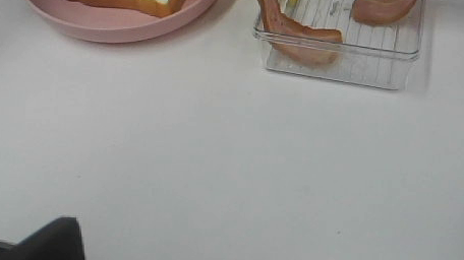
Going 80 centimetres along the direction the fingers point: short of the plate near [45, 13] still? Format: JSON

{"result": false}

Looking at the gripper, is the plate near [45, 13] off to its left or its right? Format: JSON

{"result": "left"}

